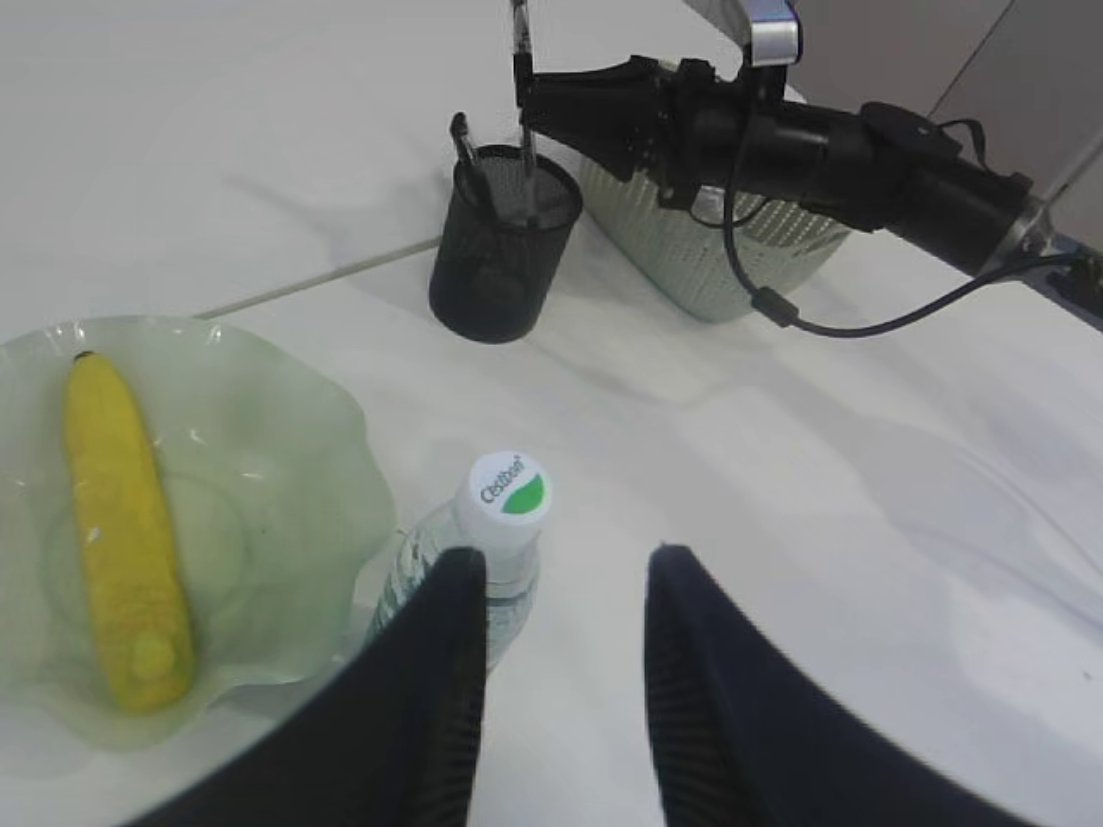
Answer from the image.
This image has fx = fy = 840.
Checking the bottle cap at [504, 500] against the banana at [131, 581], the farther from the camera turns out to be the banana.
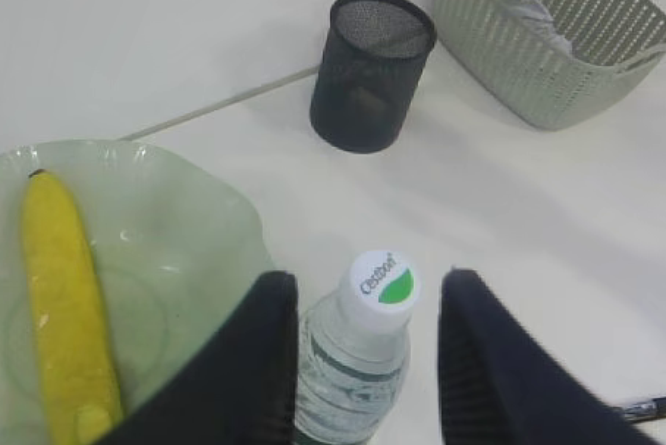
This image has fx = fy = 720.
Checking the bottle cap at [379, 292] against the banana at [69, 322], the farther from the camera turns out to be the banana.
